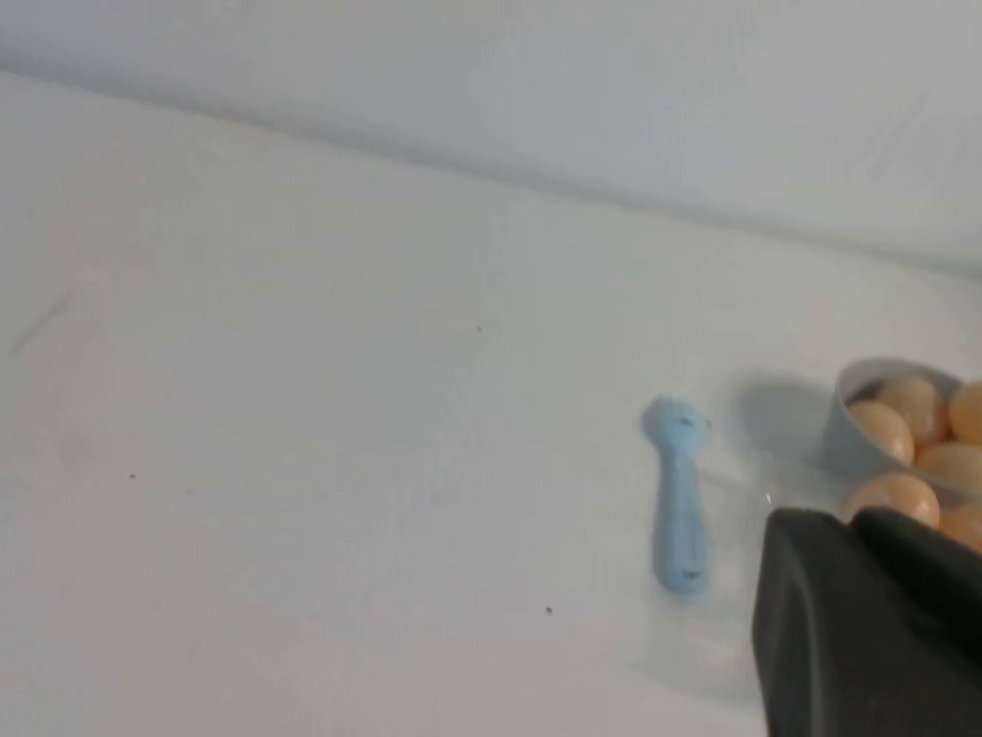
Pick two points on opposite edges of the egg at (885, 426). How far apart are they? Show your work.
Actual span ~ 4.4 cm
Edges: (859, 401), (914, 455)
Span in the image = sqrt((914 - 859)**2 + (455 - 401)**2) = 77 px
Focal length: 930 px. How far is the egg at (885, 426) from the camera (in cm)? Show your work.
Distance = focal length * actual span / span in the image = 930 * 4.4 / 77 = 53.1 cm
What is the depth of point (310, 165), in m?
0.741
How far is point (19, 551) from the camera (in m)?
0.409
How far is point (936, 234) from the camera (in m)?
0.808
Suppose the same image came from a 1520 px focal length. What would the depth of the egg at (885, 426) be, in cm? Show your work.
Distance = focal length * actual span / span in the image = 1520 * 4.4 / 77 = 86.9 cm
